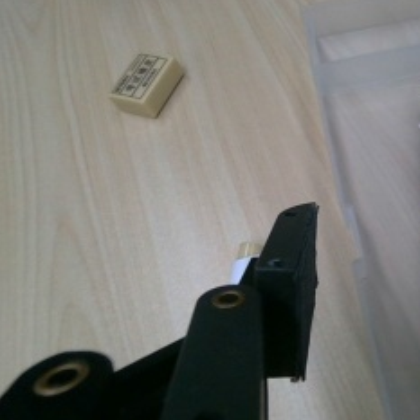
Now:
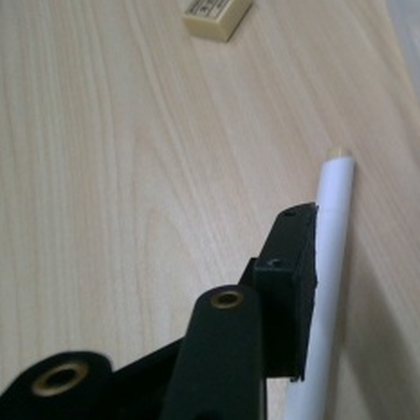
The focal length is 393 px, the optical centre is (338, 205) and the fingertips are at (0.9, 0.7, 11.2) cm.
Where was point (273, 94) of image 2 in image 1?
[196, 176]
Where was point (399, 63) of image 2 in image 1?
[321, 140]
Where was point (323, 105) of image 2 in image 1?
[244, 188]
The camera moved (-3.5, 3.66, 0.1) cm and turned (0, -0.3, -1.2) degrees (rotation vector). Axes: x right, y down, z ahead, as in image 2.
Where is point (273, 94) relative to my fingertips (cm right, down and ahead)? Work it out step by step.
Match in image 1: (196, 176)
Lens distortion: small
With the camera's turn undone = (196, 176) rotated by (0, 0.3, 1.2) degrees = (199, 173)
Parallax in y = 173 - 94 = 79 px
Pixels from centre = 173 - 205 = -32 px
Depth = (focal length · move down - pixels from centre · move ahead) / parallax = (393 · 3.66 - (-32) · 0.1) / 79 = (1438.38 - (-3.2)) / 79 = 1441.58 / 79 = 18.2 cm
Right of the camera = (x - centre x) · depth / focal length = (273 - 338) · 18.2 / 393 = -3.0 cm
Down from the camera = (y - centre y) · depth / focal length = (94 - 205) · 18.2 / 393 = -5.1 cm
From the fingertips = (right, down, depth) - fingertips = (-3.0, -5.1, 18.2) - (0.9, 0.7, 11.2) = (-3.9, -5.8, 7.0) cm
If I closed now, would that point be between the fingertips? no
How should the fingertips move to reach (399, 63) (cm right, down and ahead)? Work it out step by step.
Match in image 1: (321, 140)
Lens distortion: small
With the camera's turn undone = (321, 140) rotated by (0, 0.3, 1.2) degrees = (324, 140)
Parallax in y = 140 - 63 = 77 px
Pixels from centre = 140 - 205 = -65 px
Depth = (focal length · move down - pixels from centre · move ahead) / parallax = (393 · 3.66 - (-65) · 0.1) / 77 = (1438.38 - (-6.5)) / 77 = 1444.88 / 77 = 18.8 cm
Right of the camera = (x - centre x) · depth / focal length = (399 - 338) · 18.8 / 393 = 2.9 cm
Down from the camera = (y - centre y) · depth / focal length = (63 - 205) · 18.8 / 393 = -6.8 cm
From the fingertips = (right, down, depth) - fingertips = (2.9, -6.8, 18.8) - (0.9, 0.7, 11.2) = (2.0, -7.5, 7.6) cm
If I closed now, would that point be between the fingertips? no
